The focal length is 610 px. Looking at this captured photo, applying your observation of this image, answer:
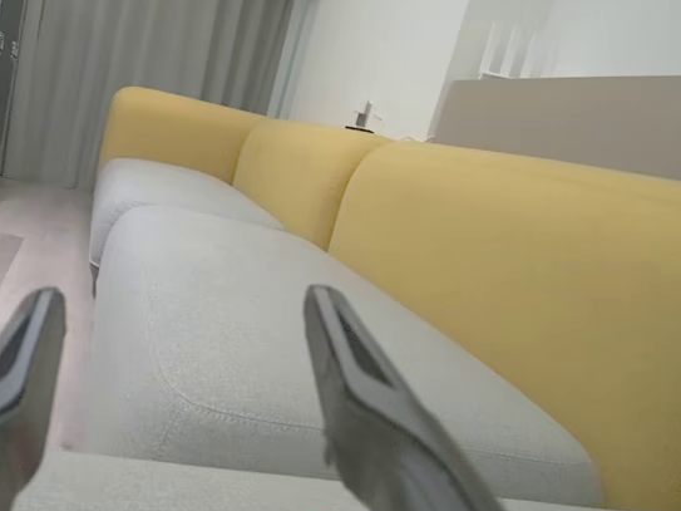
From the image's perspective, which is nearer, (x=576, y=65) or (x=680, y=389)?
(x=680, y=389)

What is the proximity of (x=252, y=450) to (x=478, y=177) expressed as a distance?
827 millimetres

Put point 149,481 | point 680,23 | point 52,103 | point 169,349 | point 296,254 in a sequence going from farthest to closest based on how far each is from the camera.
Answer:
point 52,103 → point 680,23 → point 296,254 → point 169,349 → point 149,481

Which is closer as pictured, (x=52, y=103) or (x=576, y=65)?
(x=576, y=65)

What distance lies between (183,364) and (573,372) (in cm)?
55.2

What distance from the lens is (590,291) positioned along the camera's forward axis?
0.95m

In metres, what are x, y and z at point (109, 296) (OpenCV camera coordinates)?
(-0.410, 0.075, 1.050)

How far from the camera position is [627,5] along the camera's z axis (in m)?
1.83

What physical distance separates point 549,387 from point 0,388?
96.0 cm

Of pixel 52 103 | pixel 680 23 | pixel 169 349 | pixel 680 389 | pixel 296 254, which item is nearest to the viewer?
pixel 169 349

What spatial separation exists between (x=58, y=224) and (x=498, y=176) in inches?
76.37

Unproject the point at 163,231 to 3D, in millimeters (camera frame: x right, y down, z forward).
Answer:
(-361, -50, 1231)

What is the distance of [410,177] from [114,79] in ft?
8.25

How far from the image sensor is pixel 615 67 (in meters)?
1.81

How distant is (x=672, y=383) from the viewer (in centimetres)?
81.6

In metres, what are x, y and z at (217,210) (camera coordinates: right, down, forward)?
(-0.349, -0.130, 1.743)

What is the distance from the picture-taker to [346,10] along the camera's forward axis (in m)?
2.88

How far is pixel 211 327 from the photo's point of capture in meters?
0.75

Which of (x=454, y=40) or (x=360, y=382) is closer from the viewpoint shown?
(x=360, y=382)

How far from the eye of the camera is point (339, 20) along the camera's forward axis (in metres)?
2.94

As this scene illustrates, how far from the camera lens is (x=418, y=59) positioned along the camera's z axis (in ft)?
7.19

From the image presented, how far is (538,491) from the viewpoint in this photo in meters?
0.74

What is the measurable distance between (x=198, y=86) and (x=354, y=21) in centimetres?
118.8
